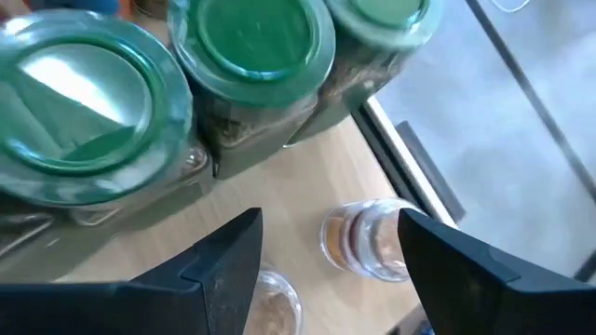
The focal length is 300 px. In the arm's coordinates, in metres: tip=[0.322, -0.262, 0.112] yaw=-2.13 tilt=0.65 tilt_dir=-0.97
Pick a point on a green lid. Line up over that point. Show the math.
Green lid: at (96, 106)
Spot straight below the gripper: (284, 227)
Offset right in the picture ≈ -0.069 m
Offset up in the picture ≈ 0.024 m
Picture right, in the arm's axes = (cos(yaw), sin(yaw)) = (cos(-2.13), sin(-2.13)) = (-0.531, -0.848)
Picture up, in the arm's axes = (-sin(yaw), cos(yaw)) = (0.848, -0.531)
Move = offset right · picture right + offset up · picture up = -0.069 · (-0.531, -0.848) + 0.024 · (0.848, -0.531) = (0.057, 0.046) m
Goal = tip + move = (0.322, -0.262) + (0.057, 0.046) = (0.379, -0.216) m
Distance to move = √(0.057² + 0.046²) = 0.073 m
Already lined up (within 0.02 m)? 0.073 ≥ 0.02, so no
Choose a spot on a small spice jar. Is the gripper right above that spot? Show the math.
Small spice jar: at (360, 247)
Spot straight below the gripper: (284, 227)
Offset right in the picture ≈ 0.024 m
Offset up in the picture ≈ -0.011 m
Picture right, in the arm's axes = (cos(yaw), sin(yaw)) = (cos(-2.13), sin(-2.13)) = (-0.531, -0.848)
Picture up, in the arm's axes = (-sin(yaw), cos(yaw)) = (0.848, -0.531)
Move = offset right · picture right + offset up · picture up = 0.024 · (-0.531, -0.848) + (-0.011) · (0.848, -0.531) = (-0.022, -0.015) m
Goal = tip + move = (0.322, -0.262) + (-0.022, -0.015) = (0.300, -0.277) m
Distance to move = √((-0.022)² + (-0.015)²) = 0.027 m
Lined up (within 0.02 m)? 0.027 ≥ 0.02, so no
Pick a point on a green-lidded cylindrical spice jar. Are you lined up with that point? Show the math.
Green-lidded cylindrical spice jar: at (255, 46)
Spot straight below the gripper: (284, 227)
Offset right in the picture ≈ -0.033 m
Offset up in the picture ≈ 0.048 m
Picture right, in the arm's axes = (cos(yaw), sin(yaw)) = (cos(-2.13), sin(-2.13)) = (-0.531, -0.848)
Picture up, in the arm's axes = (-sin(yaw), cos(yaw)) = (0.848, -0.531)
Move = offset right · picture right + offset up · picture up = -0.033 · (-0.531, -0.848) + 0.048 · (0.848, -0.531) = (0.058, 0.002) m
Goal = tip + move = (0.322, -0.262) + (0.058, 0.002) = (0.380, -0.260) m
Distance to move = √(0.058² + 0.002²) = 0.058 m
Lined up (within 0.02 m)? 0.058 ≥ 0.02, so no
